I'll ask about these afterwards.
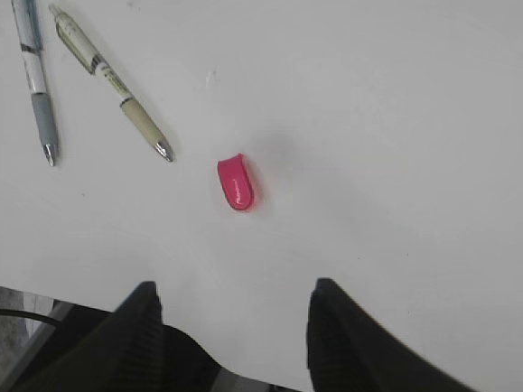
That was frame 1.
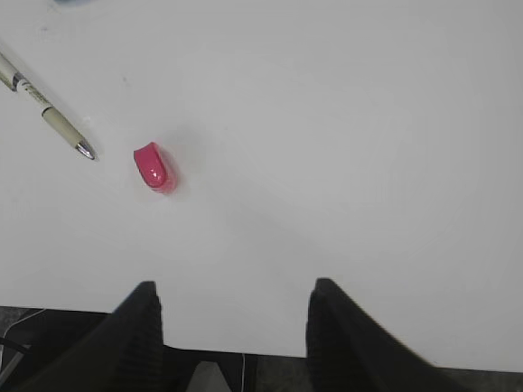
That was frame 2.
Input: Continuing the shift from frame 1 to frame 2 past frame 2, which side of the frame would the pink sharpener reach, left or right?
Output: left
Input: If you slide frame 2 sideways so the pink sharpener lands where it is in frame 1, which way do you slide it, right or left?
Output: right
